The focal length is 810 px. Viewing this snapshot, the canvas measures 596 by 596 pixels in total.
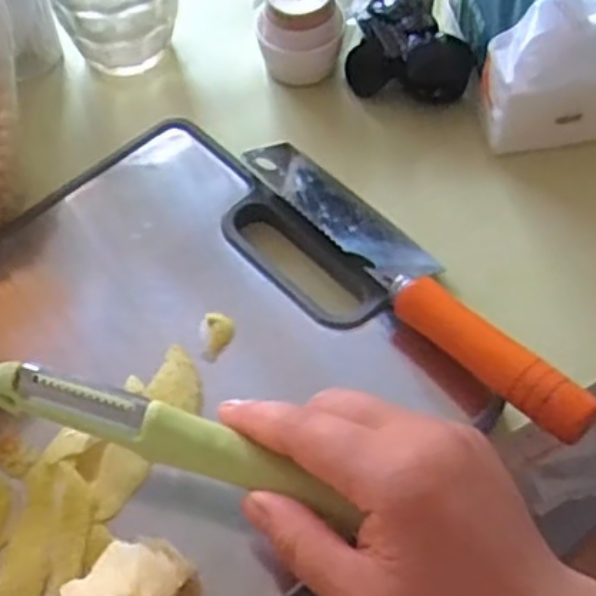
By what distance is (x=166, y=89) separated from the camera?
0.499 m

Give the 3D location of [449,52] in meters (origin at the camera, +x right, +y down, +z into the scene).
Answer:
(0.088, -0.143, 0.483)

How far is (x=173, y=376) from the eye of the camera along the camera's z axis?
1.204ft

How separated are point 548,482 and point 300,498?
0.425 m

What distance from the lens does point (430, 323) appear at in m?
0.367

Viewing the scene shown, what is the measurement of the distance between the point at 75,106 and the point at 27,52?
0.046 metres

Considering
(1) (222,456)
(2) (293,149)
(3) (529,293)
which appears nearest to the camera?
(1) (222,456)

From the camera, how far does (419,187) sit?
0.447 metres

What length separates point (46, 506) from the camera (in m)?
0.335

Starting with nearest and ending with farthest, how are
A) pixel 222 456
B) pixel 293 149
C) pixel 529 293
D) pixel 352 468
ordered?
pixel 352 468
pixel 222 456
pixel 529 293
pixel 293 149

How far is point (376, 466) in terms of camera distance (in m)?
0.274

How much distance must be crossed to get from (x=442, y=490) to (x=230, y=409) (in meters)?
0.091

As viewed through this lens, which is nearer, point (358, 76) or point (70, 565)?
point (70, 565)

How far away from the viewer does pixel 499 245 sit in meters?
0.428

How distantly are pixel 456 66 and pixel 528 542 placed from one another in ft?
0.951

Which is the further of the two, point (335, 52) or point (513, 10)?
point (335, 52)

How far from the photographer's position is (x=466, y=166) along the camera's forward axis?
46.0 cm

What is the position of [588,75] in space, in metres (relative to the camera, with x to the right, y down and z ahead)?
(0.146, -0.113, 0.423)

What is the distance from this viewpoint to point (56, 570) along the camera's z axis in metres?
0.320

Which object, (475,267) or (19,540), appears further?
(475,267)

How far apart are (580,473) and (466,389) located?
0.393m

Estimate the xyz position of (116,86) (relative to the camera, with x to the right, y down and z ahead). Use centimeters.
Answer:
(-11.3, -13.1, 50.1)

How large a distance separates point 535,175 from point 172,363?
22.6cm
